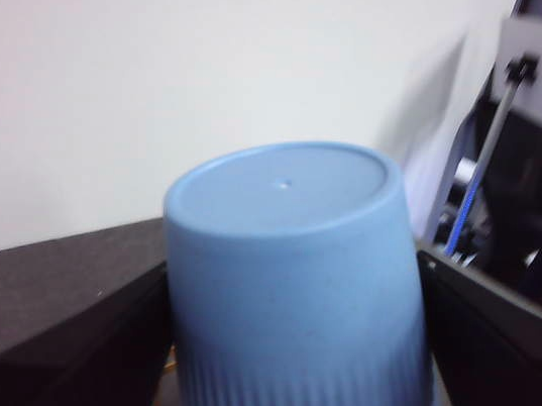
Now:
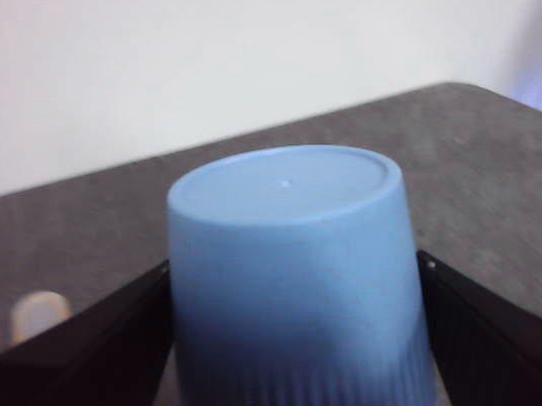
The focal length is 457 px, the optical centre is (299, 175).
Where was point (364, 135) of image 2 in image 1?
hidden
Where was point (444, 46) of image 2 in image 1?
hidden
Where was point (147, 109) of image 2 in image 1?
[58, 199]
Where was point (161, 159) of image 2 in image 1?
[63, 242]
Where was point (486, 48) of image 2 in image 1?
hidden
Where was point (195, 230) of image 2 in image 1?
moved
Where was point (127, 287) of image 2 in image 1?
on the gripper
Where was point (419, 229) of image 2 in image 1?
hidden
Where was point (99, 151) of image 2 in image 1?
[5, 234]
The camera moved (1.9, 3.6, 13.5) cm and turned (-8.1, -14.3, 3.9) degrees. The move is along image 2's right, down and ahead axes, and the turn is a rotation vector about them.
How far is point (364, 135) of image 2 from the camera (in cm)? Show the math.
Match in image 1: hidden, so can't triangulate
Depth by eye ≈ 66.2 cm
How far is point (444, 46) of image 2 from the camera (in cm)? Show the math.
Match in image 1: hidden, so can't triangulate
Depth by eye ≈ 76.3 cm
